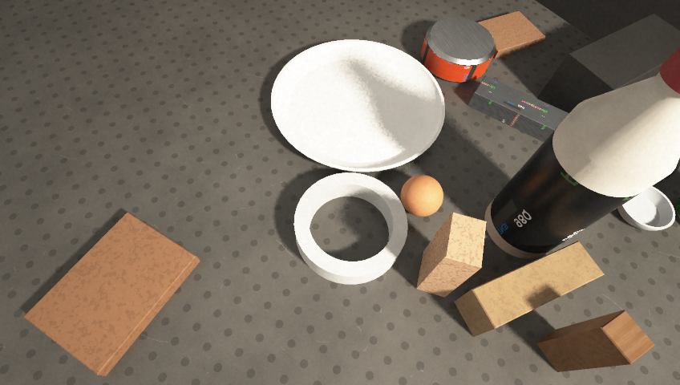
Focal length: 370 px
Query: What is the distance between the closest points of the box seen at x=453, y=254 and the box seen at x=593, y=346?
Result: 0.08 meters
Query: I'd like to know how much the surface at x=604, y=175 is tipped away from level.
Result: 90 degrees
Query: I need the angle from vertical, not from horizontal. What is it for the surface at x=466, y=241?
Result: 90 degrees
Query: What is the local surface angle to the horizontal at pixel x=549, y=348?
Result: 90 degrees
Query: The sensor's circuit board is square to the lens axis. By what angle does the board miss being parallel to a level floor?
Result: 29 degrees
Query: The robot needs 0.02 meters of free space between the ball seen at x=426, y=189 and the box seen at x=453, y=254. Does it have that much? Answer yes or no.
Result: yes
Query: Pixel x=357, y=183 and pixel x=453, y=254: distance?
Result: 0.13 meters
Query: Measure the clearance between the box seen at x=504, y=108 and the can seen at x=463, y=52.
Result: 0.01 meters
